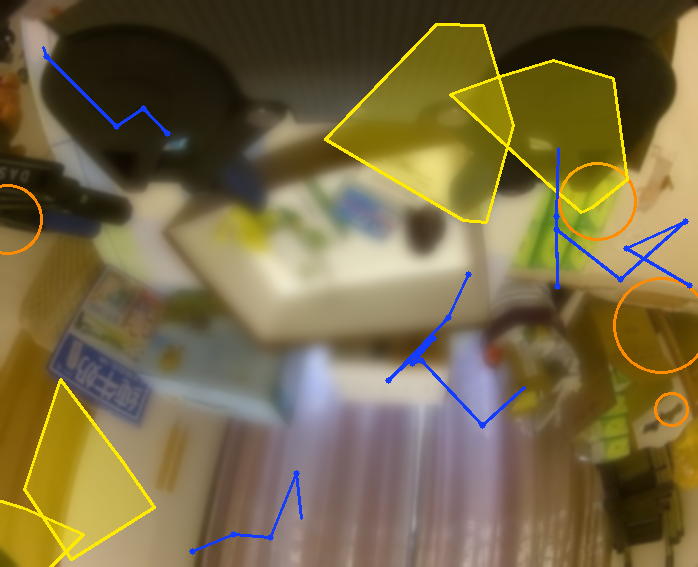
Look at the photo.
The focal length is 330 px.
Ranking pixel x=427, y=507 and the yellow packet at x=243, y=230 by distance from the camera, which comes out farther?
pixel x=427, y=507
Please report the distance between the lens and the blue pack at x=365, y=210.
386 mm
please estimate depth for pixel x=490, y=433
1340 mm
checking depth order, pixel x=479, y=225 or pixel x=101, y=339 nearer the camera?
pixel x=479, y=225
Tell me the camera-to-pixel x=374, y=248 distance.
471 mm
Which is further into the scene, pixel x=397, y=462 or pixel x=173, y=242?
pixel x=397, y=462
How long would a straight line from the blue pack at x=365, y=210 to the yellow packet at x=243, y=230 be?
178 mm
